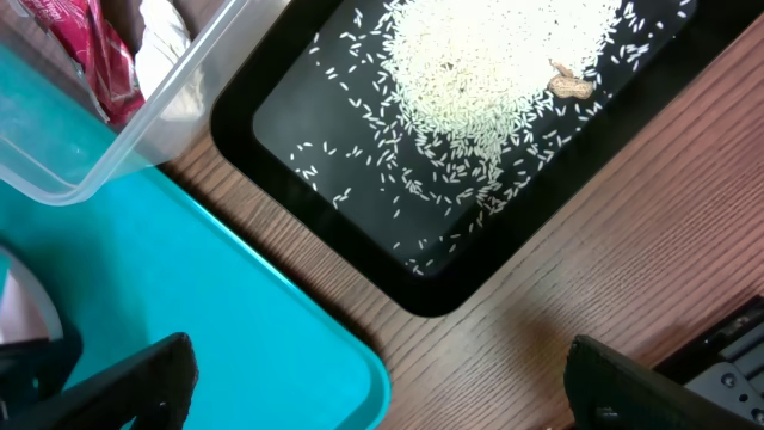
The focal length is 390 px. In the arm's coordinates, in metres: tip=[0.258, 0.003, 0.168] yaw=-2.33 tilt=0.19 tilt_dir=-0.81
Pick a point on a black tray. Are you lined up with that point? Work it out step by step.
Black tray: pixel (277, 93)
Going straight down, the gripper lands at: (377, 205)
Error right in the picture ~ -0.065 m
Error up in the picture ~ 0.072 m
Picture right, in the arm's axes = (cos(yaw), sin(yaw)) = (cos(-2.33), sin(-2.33)) = (-0.688, -0.725)
Picture up, in the arm's axes = (-sin(yaw), cos(yaw)) = (0.725, -0.688)
Move = error right * picture right + error up * picture up = -0.065 * (-0.688, -0.725) + 0.072 * (0.725, -0.688) = (0.097, -0.002) m
New position = tip + move = (0.258, 0.003) + (0.097, -0.002) = (0.355, 0.001) m
Length of the move = sqrt(0.097**2 + (-0.002)**2) = 0.097 m
Lined up (within 0.02 m)? 0.097 >= 0.02, so no
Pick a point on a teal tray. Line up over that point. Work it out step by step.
Teal tray: pixel (147, 272)
Going straight down, the gripper lands at: (377, 205)
Error right in the picture ~ -0.165 m
Error up in the picture ~ -0.051 m
Picture right, in the arm's axes = (cos(yaw), sin(yaw)) = (cos(-2.33), sin(-2.33)) = (-0.688, -0.725)
Picture up, in the arm's axes = (-sin(yaw), cos(yaw)) = (0.725, -0.688)
Move = error right * picture right + error up * picture up = -0.165 * (-0.688, -0.725) + (-0.051) * (0.725, -0.688) = (0.077, 0.155) m
New position = tip + move = (0.258, 0.003) + (0.077, 0.155) = (0.335, 0.158) m
Length of the move = sqrt(0.077**2 + 0.155**2) = 0.173 m
Lined up before the move (within 0.02 m)? 0.173 >= 0.02, so no
